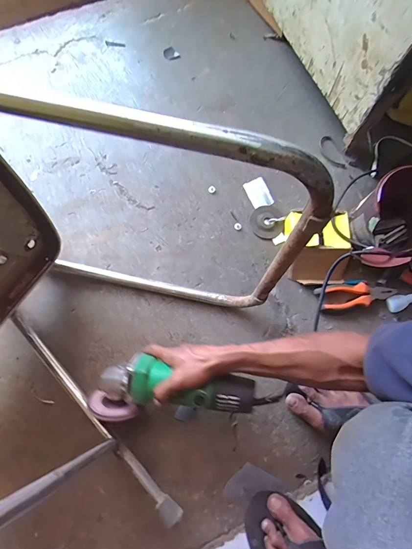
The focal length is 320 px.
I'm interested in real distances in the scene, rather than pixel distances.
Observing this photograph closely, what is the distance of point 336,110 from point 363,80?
11.2cm

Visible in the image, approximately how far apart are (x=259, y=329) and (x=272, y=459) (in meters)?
0.235

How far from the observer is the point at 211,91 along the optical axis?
0.743m

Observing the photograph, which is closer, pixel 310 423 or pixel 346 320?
pixel 310 423

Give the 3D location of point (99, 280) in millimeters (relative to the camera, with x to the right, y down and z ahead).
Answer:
(-211, 11, 625)

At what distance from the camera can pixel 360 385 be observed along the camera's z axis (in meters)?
0.427

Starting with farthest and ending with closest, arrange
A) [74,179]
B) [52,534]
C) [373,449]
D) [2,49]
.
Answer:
[2,49], [74,179], [52,534], [373,449]

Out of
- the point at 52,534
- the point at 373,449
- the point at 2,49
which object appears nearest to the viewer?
the point at 373,449

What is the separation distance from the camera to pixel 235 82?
73.9 cm

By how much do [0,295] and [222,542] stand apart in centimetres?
56.9

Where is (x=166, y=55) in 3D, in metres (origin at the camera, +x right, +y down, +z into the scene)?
(-0.097, -0.531, 0.765)

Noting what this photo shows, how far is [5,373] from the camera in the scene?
0.589m

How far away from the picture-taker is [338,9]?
55.3cm

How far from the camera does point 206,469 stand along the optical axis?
566 millimetres

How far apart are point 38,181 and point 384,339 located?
712 mm

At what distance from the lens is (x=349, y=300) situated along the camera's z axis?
0.651 m

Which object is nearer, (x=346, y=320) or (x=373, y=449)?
(x=373, y=449)

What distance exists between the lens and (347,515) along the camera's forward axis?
0.729 feet

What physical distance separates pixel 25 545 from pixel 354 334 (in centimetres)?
63.3

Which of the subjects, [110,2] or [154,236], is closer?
[154,236]

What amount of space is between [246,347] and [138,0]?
2.982ft

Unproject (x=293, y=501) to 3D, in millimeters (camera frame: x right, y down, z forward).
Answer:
(152, 394, 548)

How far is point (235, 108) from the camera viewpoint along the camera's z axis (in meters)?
0.742
